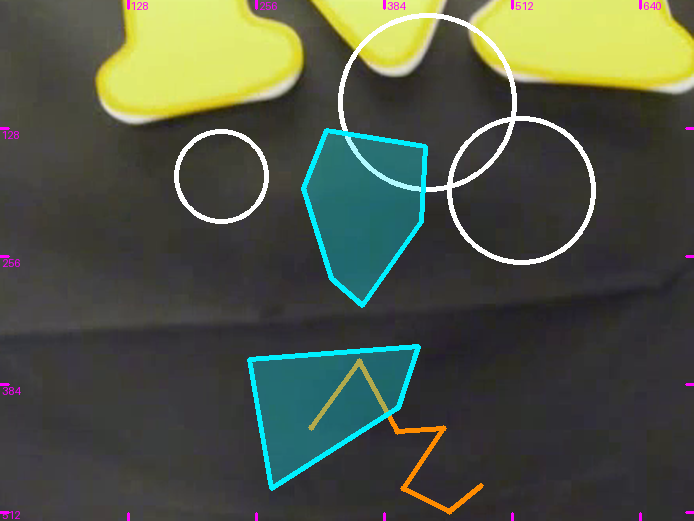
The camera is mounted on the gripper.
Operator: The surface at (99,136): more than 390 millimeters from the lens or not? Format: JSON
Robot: {"estimate": false}
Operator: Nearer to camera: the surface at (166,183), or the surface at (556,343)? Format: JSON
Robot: {"estimate": "surface at (166,183)"}
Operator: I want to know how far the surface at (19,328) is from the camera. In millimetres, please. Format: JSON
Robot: {"estimate_mm": 363}
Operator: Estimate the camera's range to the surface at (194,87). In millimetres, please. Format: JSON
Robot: {"estimate_mm": 276}
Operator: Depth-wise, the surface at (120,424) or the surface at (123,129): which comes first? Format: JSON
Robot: {"estimate": "surface at (123,129)"}
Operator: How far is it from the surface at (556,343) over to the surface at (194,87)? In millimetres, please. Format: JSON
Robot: {"estimate_mm": 329}
